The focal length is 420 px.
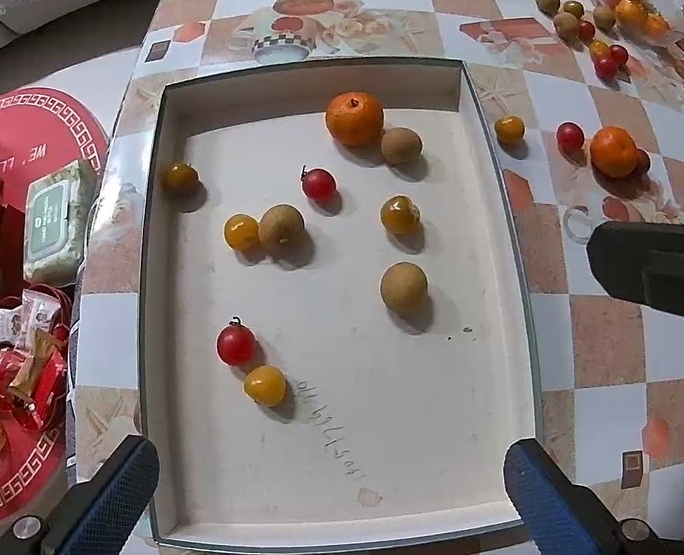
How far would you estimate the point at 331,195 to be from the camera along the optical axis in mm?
255

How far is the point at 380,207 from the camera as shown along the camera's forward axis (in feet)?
0.83

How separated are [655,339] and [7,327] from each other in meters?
0.64

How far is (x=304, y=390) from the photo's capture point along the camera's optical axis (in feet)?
0.73

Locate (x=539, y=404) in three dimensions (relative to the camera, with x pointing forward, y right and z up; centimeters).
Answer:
(19.3, 10.4, -6.4)

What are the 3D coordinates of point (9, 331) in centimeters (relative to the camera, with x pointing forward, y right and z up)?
(37.6, -39.5, -5.3)

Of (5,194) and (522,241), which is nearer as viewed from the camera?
(522,241)

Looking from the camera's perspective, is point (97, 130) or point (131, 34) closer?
point (97, 130)

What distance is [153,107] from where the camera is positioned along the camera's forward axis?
0.28 m

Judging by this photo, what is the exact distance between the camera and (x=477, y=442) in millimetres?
214

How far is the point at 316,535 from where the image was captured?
0.614 feet

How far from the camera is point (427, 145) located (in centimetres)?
26.7

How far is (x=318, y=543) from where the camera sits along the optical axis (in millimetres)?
178

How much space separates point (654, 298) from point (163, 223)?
0.25 metres

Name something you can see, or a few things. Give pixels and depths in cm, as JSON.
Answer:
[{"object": "brown fruit", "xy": [401, 145], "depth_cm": 24.5}, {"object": "yellow tomato", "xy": [265, 384], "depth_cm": 20.6}, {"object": "orange", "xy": [354, 118], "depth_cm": 24.1}, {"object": "tray", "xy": [492, 177], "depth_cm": 23.4}, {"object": "red tomato", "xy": [236, 345], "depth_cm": 21.2}]

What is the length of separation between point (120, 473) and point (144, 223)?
0.17 metres

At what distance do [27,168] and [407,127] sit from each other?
58.3cm

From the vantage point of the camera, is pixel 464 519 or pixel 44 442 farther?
pixel 44 442
